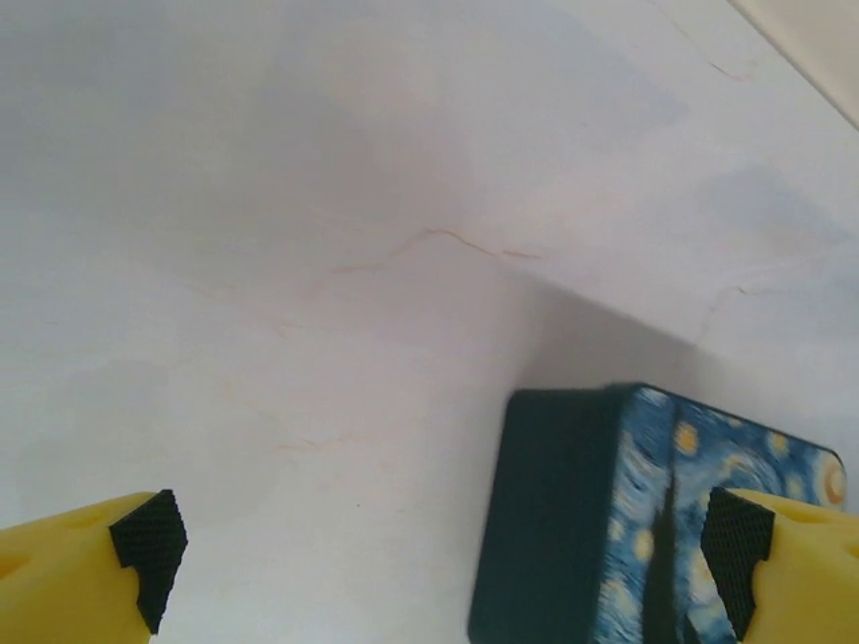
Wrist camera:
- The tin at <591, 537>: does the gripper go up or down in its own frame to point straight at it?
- down
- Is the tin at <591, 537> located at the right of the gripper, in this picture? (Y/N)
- Y
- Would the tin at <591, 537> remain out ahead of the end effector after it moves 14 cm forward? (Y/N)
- N
